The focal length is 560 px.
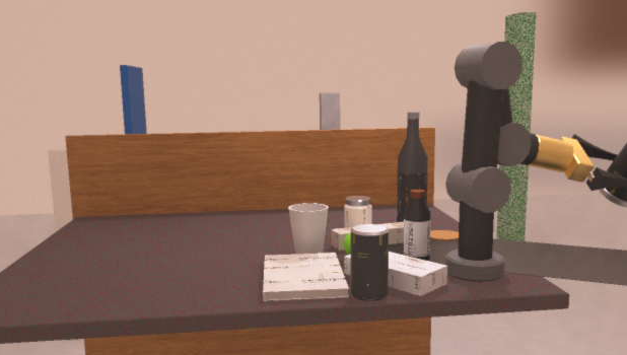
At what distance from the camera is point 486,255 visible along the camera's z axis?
42.05 inches

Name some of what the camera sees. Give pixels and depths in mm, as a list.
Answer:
- can (369, 262): 955 mm
- coaster (443, 235): 1367 mm
- jar (357, 211): 1329 mm

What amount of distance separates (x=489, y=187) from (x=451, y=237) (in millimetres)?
341

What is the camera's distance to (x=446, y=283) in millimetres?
1044

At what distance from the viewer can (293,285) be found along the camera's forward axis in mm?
1006

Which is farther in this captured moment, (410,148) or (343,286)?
(410,148)

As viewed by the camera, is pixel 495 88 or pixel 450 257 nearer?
pixel 495 88

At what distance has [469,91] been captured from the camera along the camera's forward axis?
1.045 metres

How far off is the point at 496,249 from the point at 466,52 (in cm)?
46.5

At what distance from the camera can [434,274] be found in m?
1.011

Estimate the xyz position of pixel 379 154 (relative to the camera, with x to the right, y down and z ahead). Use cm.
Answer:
(20.5, -7.0, 173.3)

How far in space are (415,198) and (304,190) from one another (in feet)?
2.007

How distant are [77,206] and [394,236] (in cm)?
94.9

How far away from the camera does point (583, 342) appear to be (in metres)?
2.548

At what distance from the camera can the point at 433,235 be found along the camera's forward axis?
136.9 cm

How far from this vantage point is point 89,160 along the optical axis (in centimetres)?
164.8

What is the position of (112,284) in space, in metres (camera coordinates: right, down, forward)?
(-0.383, 0.204, 1.079)

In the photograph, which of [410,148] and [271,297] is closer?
[271,297]
